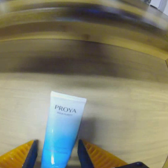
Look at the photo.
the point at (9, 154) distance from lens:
0.075 m.
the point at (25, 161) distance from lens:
0.071 m.
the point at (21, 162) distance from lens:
0.067 m.
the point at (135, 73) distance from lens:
0.180 m.
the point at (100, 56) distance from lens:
0.183 m.
